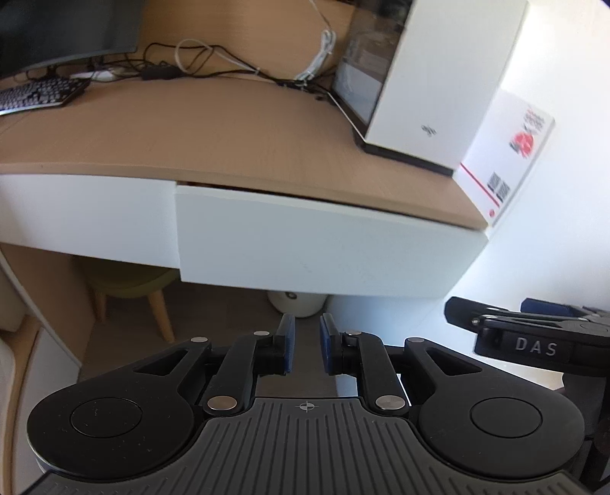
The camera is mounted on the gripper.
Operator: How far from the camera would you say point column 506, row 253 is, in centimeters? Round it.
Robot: 37 centimeters, roughly.
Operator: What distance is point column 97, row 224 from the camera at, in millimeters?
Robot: Roughly 334 millimeters.
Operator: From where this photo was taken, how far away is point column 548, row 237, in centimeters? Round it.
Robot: It's 29 centimeters away.
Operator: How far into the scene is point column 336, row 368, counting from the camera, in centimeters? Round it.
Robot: That's 10 centimeters.
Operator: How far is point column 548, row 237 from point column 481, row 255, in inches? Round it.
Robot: Around 6 inches, point to point.
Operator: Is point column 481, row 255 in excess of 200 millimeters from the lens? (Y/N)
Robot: Y.
